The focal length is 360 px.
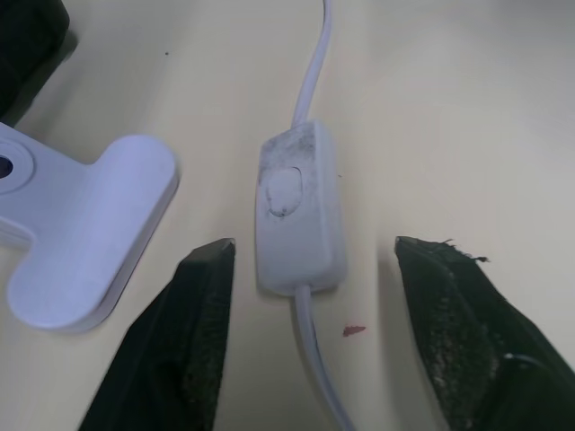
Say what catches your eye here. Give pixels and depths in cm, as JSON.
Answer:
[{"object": "switch", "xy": [298, 211], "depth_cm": 10.4}]

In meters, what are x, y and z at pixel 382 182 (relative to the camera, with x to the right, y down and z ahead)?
(0.035, -0.013, 0.132)

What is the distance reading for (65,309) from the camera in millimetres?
107

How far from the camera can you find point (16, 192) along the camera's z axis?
11.4cm

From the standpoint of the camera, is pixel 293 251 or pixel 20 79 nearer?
pixel 293 251

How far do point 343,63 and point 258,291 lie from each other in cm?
11.8

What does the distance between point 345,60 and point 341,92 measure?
0.91 inches

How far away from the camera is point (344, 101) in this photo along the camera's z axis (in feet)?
0.512

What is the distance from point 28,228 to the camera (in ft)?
0.368

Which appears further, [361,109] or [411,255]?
[361,109]

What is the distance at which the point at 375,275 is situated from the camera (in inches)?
4.42

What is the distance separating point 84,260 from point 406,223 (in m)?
0.107

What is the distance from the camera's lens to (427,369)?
8.9cm

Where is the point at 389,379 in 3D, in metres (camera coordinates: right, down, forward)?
(0.028, 0.044, 0.095)

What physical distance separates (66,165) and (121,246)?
3.6 centimetres

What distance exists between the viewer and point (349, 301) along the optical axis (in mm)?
109

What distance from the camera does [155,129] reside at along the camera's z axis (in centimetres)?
16.2
